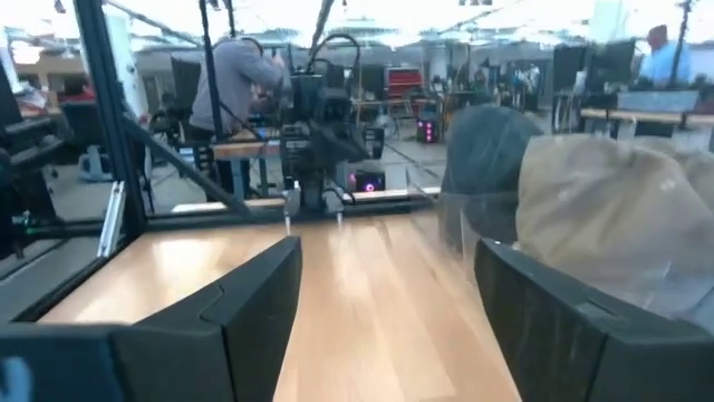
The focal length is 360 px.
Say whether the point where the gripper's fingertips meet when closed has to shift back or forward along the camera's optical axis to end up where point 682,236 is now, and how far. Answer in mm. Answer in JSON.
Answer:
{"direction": "forward", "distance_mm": 144}

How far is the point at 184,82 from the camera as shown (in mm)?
2535

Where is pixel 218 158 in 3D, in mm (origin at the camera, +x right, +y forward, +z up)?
(-801, 2114, 246)

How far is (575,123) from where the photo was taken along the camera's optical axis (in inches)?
141.79

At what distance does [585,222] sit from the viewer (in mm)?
314

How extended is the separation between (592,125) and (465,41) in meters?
1.99

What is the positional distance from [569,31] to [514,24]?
66.7 centimetres

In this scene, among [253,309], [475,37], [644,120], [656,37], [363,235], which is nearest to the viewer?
[253,309]

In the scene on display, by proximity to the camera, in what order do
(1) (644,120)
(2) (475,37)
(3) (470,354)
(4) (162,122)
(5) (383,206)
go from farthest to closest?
(2) (475,37), (1) (644,120), (4) (162,122), (5) (383,206), (3) (470,354)

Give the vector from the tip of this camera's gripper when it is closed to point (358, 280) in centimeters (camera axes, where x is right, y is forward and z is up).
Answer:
(-0.6, 40.6, -9.6)

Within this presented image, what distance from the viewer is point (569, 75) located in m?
3.92

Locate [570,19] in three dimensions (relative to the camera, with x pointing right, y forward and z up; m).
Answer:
(2.597, 4.338, 2.178)

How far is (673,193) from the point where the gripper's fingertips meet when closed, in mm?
254

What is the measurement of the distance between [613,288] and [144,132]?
29.97 inches

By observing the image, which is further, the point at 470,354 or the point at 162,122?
the point at 162,122

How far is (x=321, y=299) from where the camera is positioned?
1.546 feet

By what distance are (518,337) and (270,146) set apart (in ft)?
7.02

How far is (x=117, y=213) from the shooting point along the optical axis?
687 mm

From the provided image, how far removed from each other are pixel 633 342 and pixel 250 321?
6.4 centimetres

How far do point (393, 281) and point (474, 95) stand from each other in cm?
476.8

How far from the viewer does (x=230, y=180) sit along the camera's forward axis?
7.200 ft

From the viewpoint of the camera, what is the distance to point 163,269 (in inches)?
22.54

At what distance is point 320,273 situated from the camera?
0.54m

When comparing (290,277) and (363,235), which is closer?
(290,277)

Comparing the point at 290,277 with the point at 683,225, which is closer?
the point at 290,277

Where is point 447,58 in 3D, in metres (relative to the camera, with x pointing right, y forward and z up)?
(1.195, 4.678, 1.828)

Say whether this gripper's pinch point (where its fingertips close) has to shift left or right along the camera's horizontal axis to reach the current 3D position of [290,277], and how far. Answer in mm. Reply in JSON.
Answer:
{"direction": "left", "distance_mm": 27}
